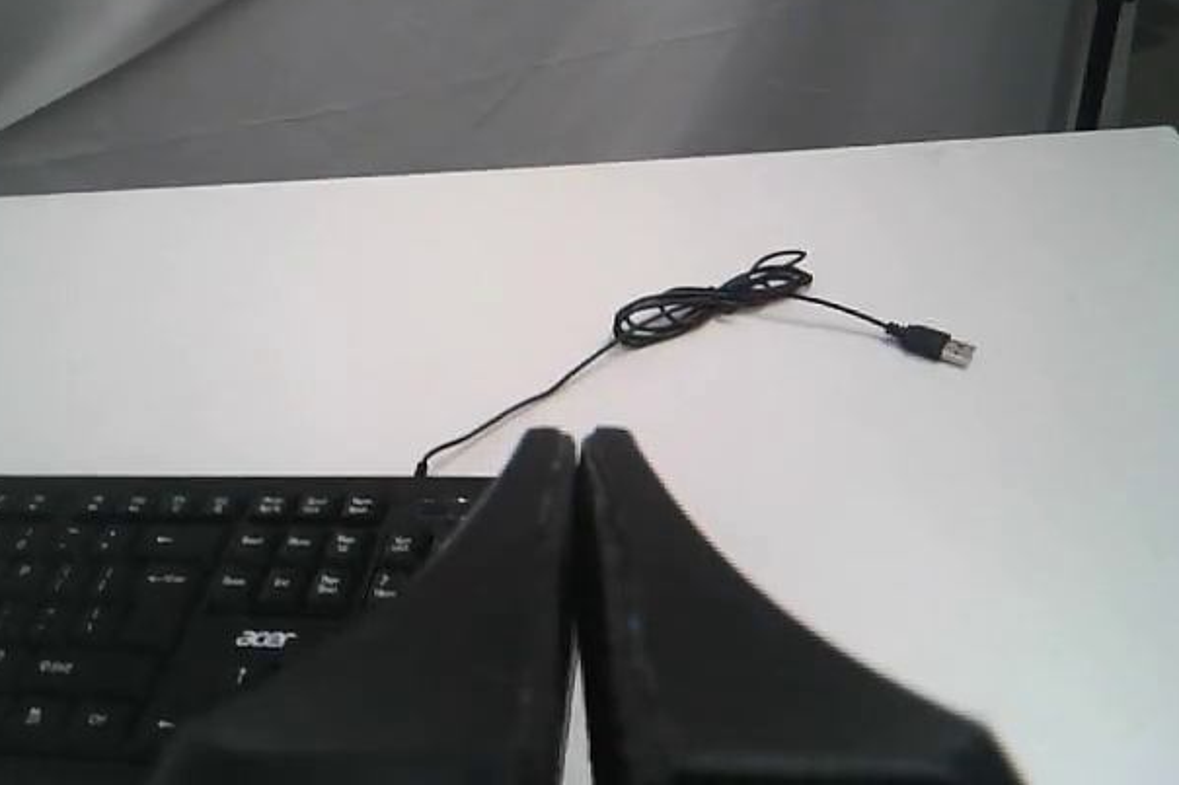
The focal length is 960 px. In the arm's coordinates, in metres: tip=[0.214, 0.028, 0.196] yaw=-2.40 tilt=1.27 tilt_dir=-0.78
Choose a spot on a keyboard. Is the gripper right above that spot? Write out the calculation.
Keyboard: pixel (117, 604)
Spot straight below the gripper: below the image
Error right in the image ≈ -0.196 m
Error up in the image ≈ 0.140 m
Image right, in the arm's axes = (cos(yaw), sin(yaw)) = (cos(-2.40), sin(-2.40)) = (-0.737, -0.675)
Image up, in the arm's axes = (-sin(yaw), cos(yaw)) = (0.675, -0.737)
Move = error right × image right + error up × image up = -0.196 × (-0.737, -0.675) + 0.140 × (0.675, -0.737) = (0.239, 0.029) m
New position = tip + move = (0.214, 0.028) + (0.239, 0.029) = (0.453, 0.057) m
Length of the move = √(0.239² + 0.029²) = 0.241 m
Lined up (within 0.02 m)? 0.241 ≥ 0.02, so no
